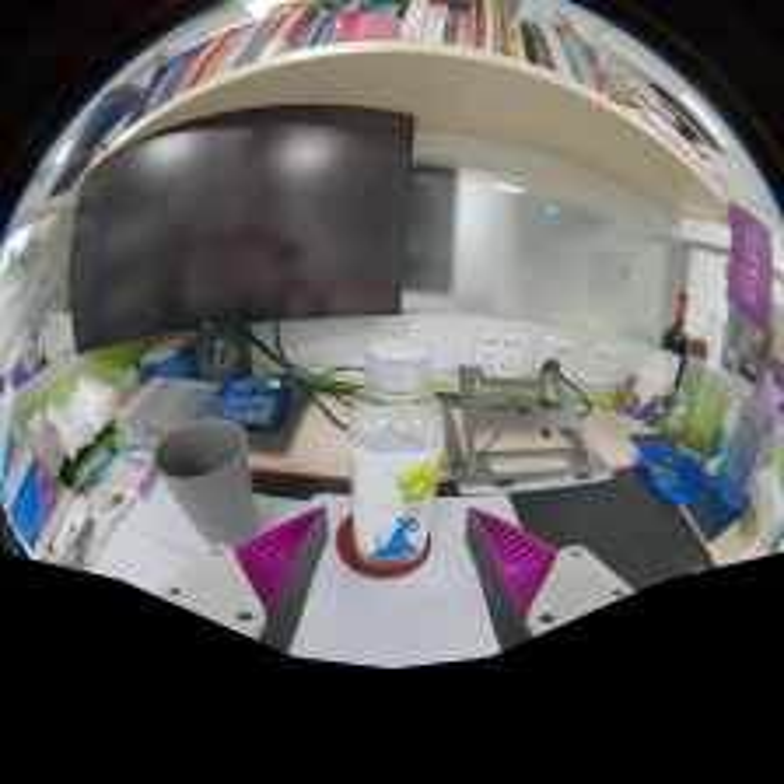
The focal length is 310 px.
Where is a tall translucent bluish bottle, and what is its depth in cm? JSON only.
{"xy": [397, 421], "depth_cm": 16.9}
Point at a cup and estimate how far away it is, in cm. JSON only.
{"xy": [201, 463], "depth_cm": 23.9}
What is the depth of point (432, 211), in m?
0.431
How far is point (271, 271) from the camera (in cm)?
35.5
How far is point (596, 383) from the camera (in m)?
0.519
